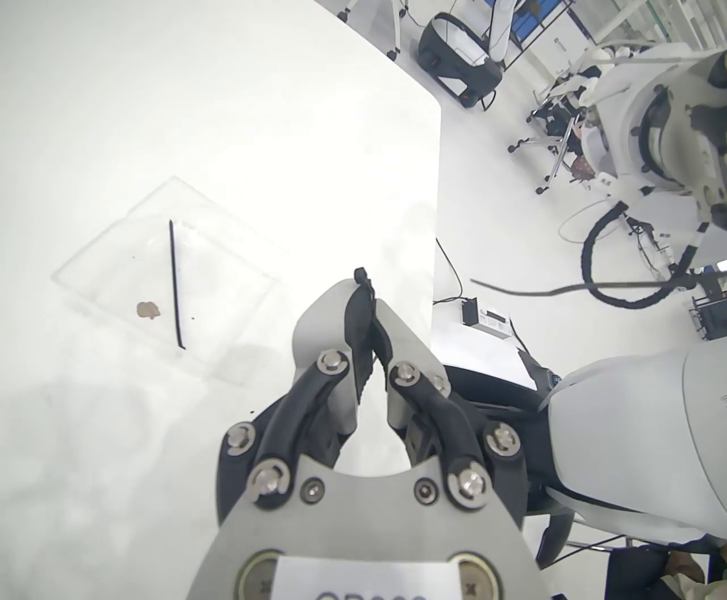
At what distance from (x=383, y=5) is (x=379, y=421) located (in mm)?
3246

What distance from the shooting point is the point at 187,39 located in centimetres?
26.3

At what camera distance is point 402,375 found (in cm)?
8.8

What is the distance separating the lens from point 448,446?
68 mm

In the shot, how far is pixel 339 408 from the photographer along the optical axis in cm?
9.0

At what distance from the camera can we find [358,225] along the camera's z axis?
0.302 m

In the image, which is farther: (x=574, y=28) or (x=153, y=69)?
(x=574, y=28)

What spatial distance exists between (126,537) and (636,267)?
436.3cm

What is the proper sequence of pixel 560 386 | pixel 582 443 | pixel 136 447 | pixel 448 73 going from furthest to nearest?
pixel 448 73
pixel 560 386
pixel 582 443
pixel 136 447

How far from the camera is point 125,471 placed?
144 millimetres

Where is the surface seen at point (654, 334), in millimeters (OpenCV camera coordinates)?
(2835, 351, 2520)

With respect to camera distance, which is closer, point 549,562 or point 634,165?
point 634,165

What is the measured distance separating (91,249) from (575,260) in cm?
283.8

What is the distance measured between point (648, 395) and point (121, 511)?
49.4 cm

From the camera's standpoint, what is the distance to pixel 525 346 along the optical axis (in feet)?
4.844

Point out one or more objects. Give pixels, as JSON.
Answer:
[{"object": "thin black plastic zip tie", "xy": [362, 276]}]

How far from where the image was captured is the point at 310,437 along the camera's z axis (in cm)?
7.6

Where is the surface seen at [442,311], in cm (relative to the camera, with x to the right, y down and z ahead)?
(32.1, 5.2, 121.7)
